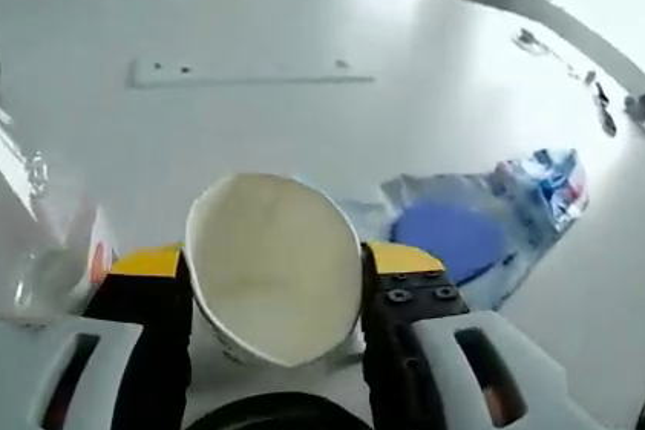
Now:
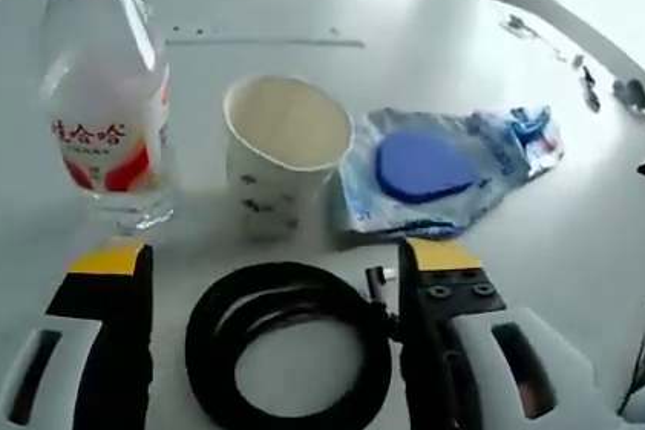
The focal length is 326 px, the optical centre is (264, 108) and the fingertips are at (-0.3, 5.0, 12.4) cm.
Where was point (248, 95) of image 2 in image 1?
[221, 204]
